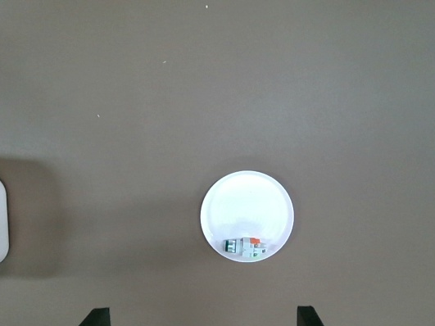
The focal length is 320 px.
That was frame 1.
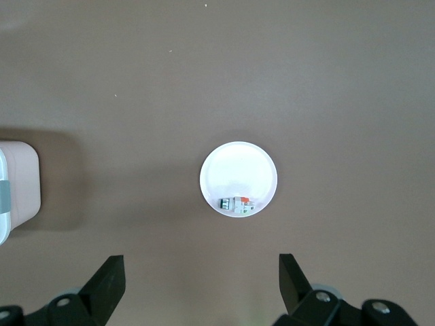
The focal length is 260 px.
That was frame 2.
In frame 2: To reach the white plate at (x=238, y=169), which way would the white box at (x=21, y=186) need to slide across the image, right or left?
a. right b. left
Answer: a
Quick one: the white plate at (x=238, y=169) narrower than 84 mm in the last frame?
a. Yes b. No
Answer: b
